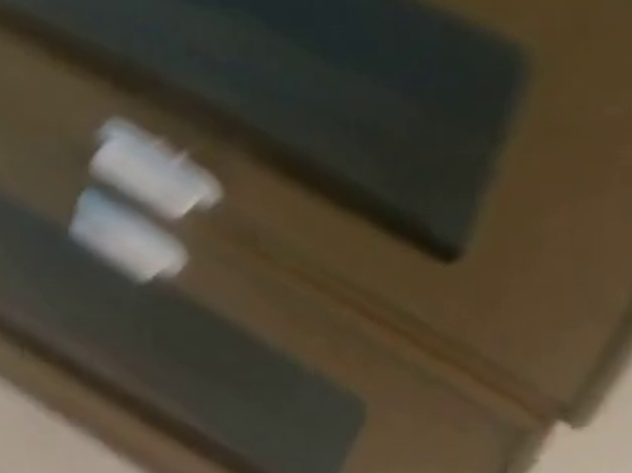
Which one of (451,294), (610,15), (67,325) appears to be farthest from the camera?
(67,325)

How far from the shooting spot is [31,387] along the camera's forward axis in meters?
0.479

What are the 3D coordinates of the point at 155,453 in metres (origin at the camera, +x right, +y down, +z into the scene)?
(-0.059, 0.081, 0.458)

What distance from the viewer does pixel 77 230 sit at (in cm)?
39.7

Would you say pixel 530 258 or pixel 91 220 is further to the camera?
pixel 91 220

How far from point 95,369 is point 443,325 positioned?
0.161 meters

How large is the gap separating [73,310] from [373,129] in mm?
165

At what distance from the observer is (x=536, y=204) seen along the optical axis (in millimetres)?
297

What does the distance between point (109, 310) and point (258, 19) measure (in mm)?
145

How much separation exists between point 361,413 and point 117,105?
0.393 feet

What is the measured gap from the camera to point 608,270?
11.69 inches

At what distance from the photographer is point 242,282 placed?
371 millimetres

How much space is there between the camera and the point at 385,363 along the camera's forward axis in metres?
0.359

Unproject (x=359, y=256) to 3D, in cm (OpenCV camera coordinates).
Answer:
(1.2, 0.6, 34.1)

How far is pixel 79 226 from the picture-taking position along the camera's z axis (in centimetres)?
39.5

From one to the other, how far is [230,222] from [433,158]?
0.077 metres

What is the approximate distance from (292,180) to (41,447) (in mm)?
188

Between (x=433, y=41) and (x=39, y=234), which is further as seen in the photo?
(x=39, y=234)

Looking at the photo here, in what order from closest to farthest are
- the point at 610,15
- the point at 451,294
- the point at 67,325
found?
the point at 610,15
the point at 451,294
the point at 67,325

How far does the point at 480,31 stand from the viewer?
0.916 feet

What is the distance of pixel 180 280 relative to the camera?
1.268 ft

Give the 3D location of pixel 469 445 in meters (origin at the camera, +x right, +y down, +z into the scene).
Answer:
(0.046, 0.063, 0.360)
